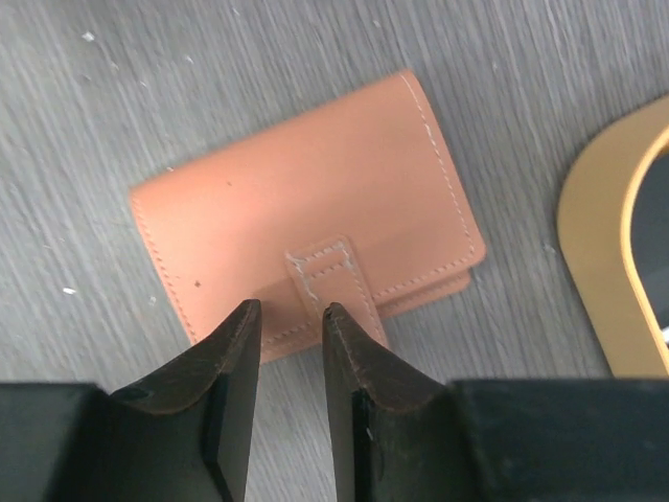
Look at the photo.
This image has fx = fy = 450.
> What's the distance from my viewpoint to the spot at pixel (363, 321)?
Around 155 millimeters.
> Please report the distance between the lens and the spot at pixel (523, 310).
Around 186 millimeters.
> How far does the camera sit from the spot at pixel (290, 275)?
Around 151 millimeters.
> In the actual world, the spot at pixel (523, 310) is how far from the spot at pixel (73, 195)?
Around 180 millimeters.
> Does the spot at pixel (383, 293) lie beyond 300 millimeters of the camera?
Nope.
